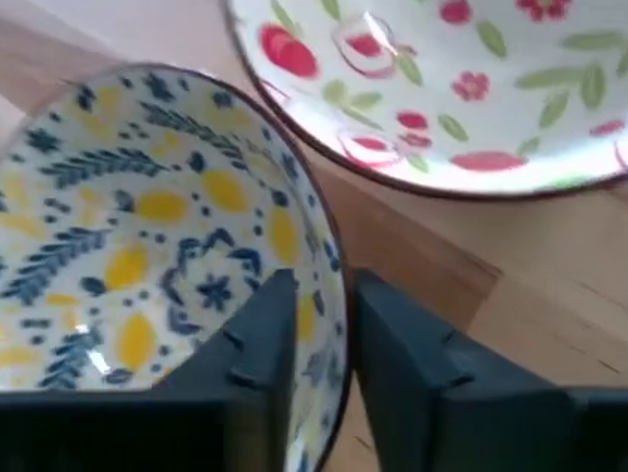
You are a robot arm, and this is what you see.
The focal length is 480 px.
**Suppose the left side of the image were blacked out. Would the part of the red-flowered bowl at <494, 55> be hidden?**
No

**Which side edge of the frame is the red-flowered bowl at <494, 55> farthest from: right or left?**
Left

